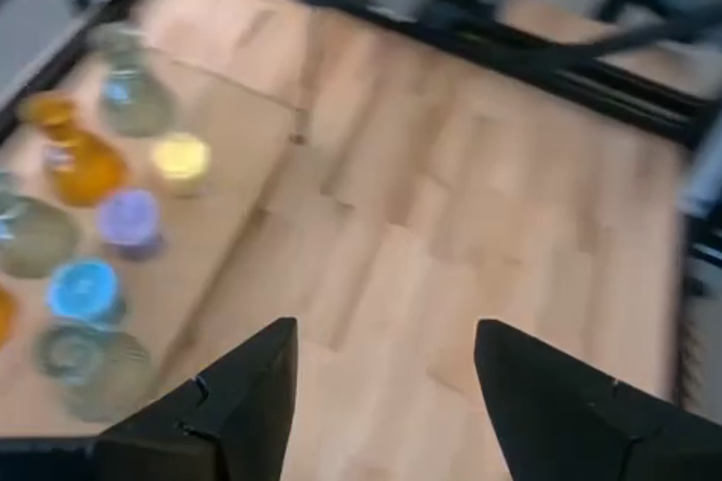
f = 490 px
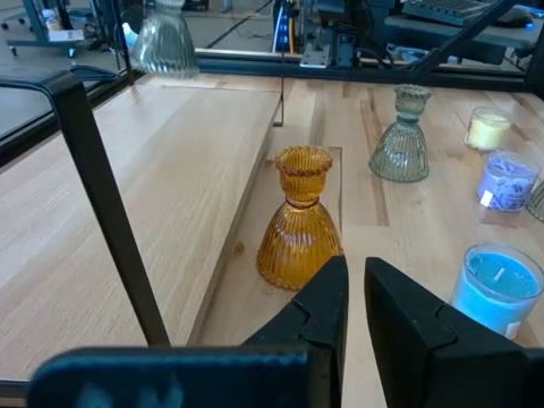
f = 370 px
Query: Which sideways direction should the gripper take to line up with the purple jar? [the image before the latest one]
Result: left
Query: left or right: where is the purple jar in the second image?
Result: right
